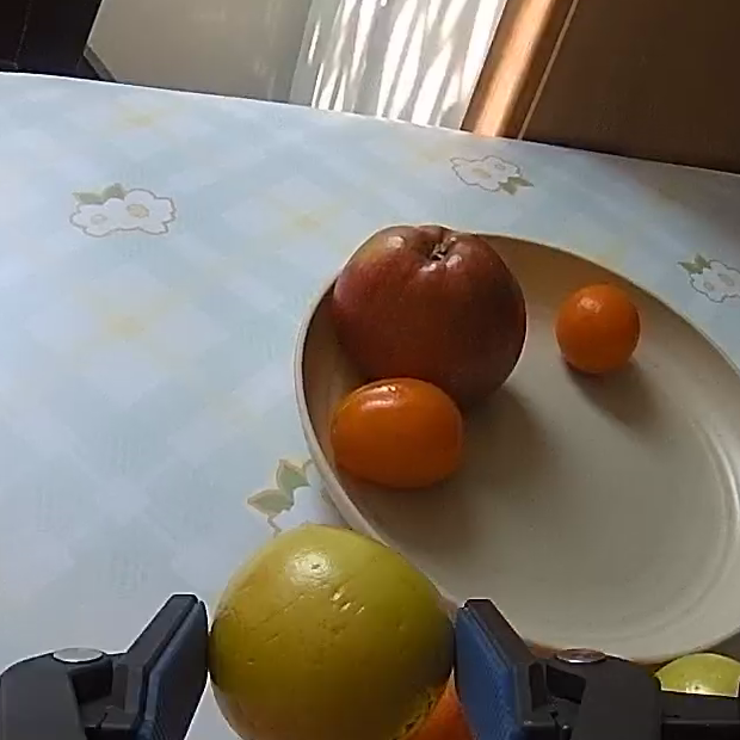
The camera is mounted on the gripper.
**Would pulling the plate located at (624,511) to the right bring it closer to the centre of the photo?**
no

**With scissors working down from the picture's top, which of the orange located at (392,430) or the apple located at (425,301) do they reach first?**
the apple

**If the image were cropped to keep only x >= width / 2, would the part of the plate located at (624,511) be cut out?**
no

